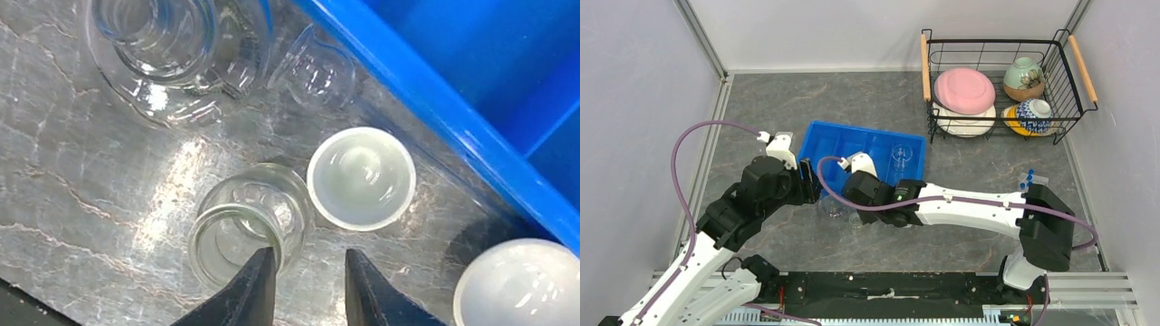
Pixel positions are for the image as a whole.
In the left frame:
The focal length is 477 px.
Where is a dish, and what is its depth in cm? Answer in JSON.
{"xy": [361, 178], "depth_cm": 22.1}
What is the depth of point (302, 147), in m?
0.239
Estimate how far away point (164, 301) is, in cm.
25.8
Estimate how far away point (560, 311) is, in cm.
22.5
